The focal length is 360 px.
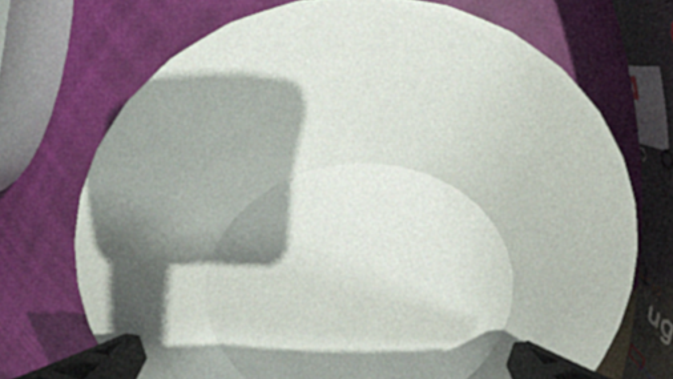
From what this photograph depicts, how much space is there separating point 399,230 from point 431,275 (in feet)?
0.050

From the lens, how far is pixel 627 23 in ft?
0.212

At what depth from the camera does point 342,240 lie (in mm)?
83

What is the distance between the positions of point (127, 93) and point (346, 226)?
0.065 metres

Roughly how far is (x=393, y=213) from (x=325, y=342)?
41mm

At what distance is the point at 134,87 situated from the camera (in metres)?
0.077

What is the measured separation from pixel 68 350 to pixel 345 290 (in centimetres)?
11.8

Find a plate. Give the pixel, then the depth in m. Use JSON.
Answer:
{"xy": [354, 224], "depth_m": 0.082}

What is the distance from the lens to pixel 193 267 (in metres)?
0.084

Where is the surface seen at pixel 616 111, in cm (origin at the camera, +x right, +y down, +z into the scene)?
(7.7, -2.2, 7.5)

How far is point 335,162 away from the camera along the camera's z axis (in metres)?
0.077

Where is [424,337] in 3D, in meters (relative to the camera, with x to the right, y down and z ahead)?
(0.024, 0.041, 0.090)

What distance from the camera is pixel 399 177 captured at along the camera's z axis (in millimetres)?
78

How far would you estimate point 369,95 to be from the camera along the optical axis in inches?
2.61

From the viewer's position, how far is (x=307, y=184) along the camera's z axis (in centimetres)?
7.9
